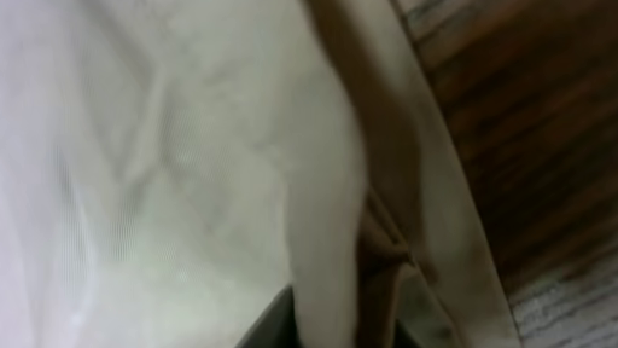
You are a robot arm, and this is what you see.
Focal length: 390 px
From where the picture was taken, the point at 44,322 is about 16.1cm away.
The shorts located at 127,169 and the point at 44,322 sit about 9.1cm from each other.
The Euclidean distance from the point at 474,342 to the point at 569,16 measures 7.3cm.
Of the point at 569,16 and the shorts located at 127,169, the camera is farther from the shorts located at 127,169.
